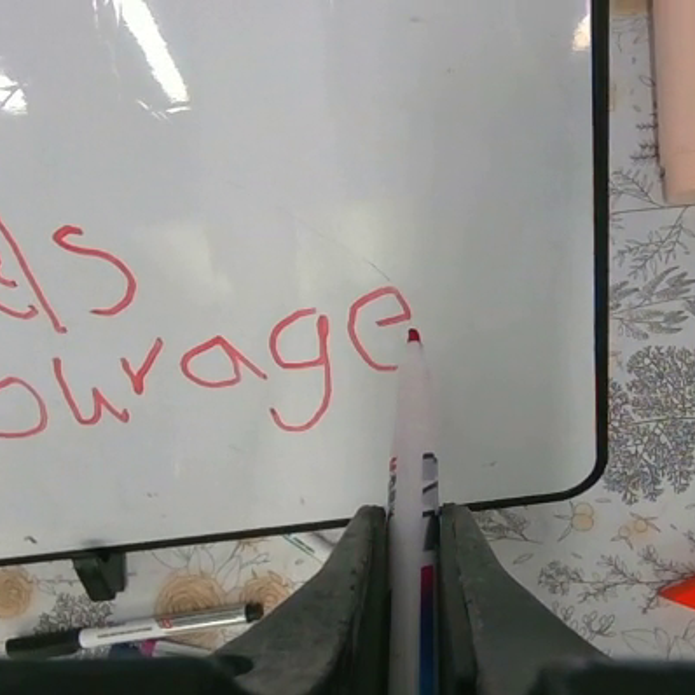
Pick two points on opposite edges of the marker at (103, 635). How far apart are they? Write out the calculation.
Real size ≈ 14.1 cm
Opposite edges: (6, 652), (262, 609)
Size in pixels = √((262 - 6)² + (652 - 609)²) = 260 px
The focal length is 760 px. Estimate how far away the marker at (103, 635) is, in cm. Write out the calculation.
Distance = focal length · real size / size in pixels = 760 · 14.1 / 260 = 41.2 cm
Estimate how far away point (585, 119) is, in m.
0.264
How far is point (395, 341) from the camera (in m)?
0.319
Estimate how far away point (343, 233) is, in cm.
28.8
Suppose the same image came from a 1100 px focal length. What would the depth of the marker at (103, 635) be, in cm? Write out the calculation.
Distance = focal length · real size / size in pixels = 1100 · 14.1 / 260 = 59.7 cm
